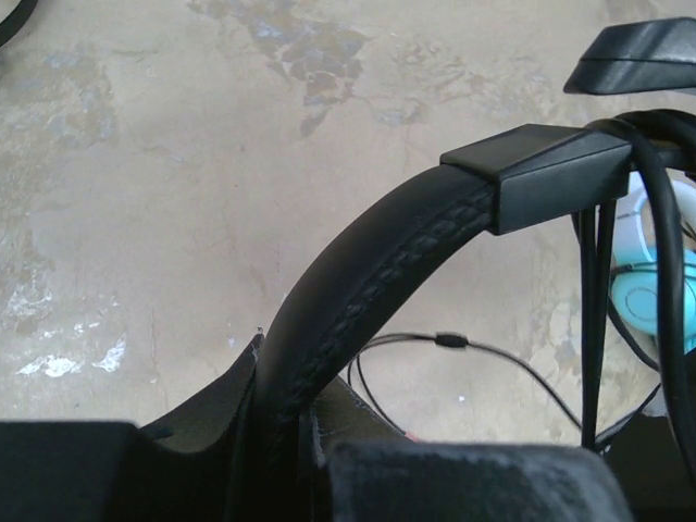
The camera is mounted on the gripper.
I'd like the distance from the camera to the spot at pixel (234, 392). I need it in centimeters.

about 9.6 cm

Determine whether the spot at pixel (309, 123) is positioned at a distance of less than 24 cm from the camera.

no

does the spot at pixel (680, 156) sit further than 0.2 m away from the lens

no

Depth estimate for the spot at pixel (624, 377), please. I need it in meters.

about 0.490 m

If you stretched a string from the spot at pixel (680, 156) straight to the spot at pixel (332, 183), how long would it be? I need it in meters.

about 0.333 m

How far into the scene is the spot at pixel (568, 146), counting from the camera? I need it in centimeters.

about 7.9 cm

